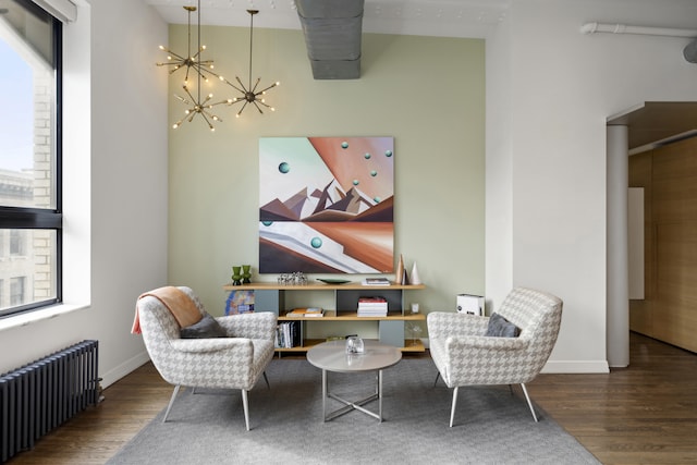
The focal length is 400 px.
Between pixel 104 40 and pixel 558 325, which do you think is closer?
pixel 558 325

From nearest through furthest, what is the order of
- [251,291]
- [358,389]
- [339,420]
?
1. [339,420]
2. [358,389]
3. [251,291]

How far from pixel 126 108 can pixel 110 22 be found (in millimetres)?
706

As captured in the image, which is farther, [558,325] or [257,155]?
[257,155]

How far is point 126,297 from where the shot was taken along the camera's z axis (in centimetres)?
369

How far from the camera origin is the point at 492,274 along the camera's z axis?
4.29m

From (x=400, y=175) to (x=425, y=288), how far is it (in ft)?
4.14

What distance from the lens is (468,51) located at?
4492mm

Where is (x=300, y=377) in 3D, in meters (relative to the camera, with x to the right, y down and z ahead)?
(-0.43, 1.30, 3.62)

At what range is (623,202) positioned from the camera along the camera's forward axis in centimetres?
388

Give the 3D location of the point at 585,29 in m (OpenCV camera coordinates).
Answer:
(2.18, -1.87, 3.73)

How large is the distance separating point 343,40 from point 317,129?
1051mm

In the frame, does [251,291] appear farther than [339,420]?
Yes

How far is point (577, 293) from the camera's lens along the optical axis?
148 inches

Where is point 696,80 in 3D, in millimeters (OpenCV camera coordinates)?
(3260, -1428, 3785)

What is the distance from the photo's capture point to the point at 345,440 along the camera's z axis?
2.51m

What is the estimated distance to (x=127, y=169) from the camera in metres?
3.71

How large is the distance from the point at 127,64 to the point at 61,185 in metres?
1.31

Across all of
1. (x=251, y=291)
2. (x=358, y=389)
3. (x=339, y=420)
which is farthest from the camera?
(x=251, y=291)

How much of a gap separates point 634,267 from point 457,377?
3128 millimetres

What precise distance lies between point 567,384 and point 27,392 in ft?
12.8

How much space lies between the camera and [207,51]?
4.45 meters

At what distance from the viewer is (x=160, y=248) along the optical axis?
4301mm
